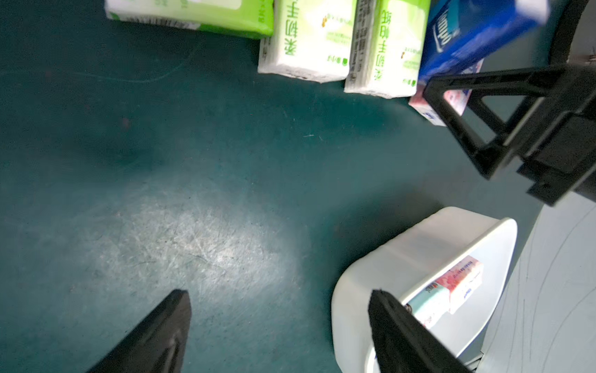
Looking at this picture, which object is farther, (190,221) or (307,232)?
(307,232)

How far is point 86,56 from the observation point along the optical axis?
98mm

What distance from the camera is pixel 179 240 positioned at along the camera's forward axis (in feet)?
0.481

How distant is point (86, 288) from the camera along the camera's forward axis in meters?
0.127

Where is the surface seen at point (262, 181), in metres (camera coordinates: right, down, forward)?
(-0.026, -0.004, 0.166)

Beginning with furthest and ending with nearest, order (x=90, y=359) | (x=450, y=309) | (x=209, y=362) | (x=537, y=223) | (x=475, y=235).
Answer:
1. (x=537, y=223)
2. (x=475, y=235)
3. (x=450, y=309)
4. (x=209, y=362)
5. (x=90, y=359)

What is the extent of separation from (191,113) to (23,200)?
0.285 ft

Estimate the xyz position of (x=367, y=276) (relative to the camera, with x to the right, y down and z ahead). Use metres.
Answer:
(0.063, 0.077, 0.225)

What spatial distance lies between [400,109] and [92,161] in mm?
233

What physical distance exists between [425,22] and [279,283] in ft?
0.722

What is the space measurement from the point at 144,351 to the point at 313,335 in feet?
0.714

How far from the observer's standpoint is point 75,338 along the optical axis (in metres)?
0.132

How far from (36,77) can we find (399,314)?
0.172m

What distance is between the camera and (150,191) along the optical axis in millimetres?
129

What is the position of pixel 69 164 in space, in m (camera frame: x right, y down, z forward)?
(-0.112, -0.010, 0.106)

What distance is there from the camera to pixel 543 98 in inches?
5.28

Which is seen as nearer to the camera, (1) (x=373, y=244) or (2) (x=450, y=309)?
(2) (x=450, y=309)

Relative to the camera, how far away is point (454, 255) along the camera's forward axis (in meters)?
0.227

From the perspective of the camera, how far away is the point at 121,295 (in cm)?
13.8

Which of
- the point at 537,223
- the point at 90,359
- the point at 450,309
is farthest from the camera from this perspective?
the point at 537,223

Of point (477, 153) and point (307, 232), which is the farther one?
point (307, 232)

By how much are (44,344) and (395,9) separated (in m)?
0.280

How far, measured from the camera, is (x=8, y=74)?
0.284ft
